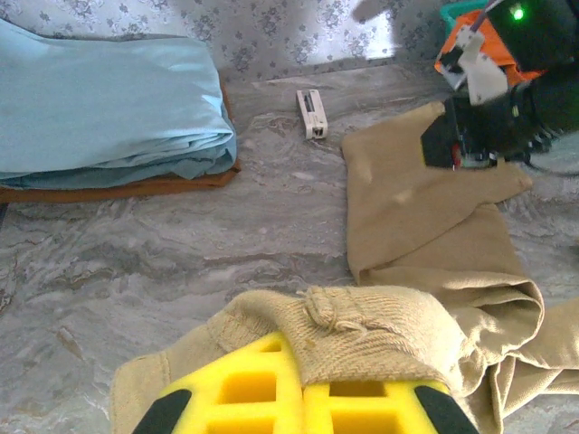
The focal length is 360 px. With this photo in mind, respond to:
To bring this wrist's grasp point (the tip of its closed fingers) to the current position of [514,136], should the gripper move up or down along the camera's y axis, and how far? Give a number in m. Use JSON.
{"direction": "up", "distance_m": 0.106}

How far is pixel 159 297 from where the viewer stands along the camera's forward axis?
1.414ft

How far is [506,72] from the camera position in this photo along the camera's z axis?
0.506 meters

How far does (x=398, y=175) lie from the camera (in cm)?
53.3

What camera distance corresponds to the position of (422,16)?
26.54 inches

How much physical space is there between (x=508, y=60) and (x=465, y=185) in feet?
0.609

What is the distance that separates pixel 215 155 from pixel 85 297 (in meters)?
0.242

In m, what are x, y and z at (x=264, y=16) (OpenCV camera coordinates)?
(-0.051, -0.348, 0.609)

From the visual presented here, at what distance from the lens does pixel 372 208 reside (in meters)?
0.492

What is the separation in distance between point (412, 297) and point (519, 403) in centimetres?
37.7

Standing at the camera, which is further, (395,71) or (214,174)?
(395,71)

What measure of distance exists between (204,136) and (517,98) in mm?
353

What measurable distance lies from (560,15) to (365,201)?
29.3 cm

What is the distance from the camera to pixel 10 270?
45.2cm

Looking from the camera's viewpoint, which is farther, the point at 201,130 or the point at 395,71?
the point at 395,71

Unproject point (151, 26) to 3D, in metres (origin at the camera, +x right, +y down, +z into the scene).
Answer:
(-0.235, -0.315, 0.579)

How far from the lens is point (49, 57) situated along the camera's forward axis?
0.521m

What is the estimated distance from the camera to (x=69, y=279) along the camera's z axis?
444 millimetres

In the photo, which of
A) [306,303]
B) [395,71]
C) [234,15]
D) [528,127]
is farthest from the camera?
[395,71]

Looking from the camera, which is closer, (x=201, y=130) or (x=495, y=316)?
(x=495, y=316)

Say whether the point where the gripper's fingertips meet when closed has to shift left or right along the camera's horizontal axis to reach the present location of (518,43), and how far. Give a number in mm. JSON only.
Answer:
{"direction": "right", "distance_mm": 168}

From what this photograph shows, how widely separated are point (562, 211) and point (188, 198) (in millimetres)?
541

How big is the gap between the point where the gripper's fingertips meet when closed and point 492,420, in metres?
0.342

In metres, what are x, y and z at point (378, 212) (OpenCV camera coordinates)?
(0.117, -0.006, 0.490)

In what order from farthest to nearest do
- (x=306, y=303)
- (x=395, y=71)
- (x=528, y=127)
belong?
1. (x=395, y=71)
2. (x=528, y=127)
3. (x=306, y=303)

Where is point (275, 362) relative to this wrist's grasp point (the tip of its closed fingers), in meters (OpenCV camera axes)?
(-0.005, -0.005, -0.020)

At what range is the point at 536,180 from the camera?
1.766 ft
